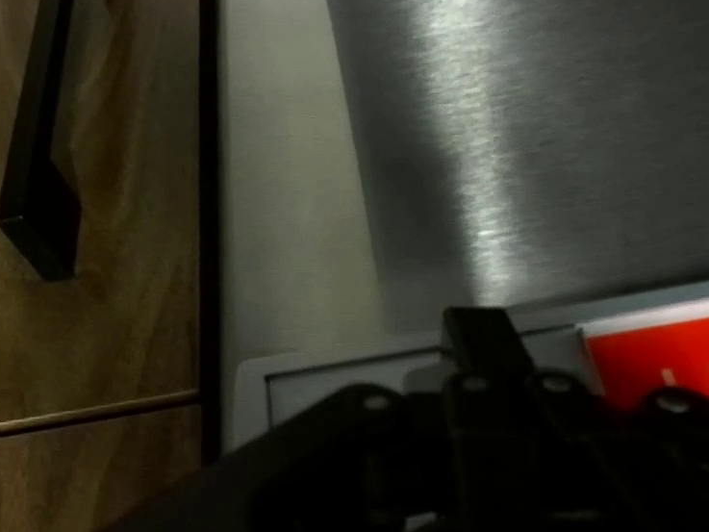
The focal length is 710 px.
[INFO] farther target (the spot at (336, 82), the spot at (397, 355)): spot at (336, 82)
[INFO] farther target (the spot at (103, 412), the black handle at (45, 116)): black handle at (45, 116)
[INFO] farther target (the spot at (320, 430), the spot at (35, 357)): spot at (35, 357)
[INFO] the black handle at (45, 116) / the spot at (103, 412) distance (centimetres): 11
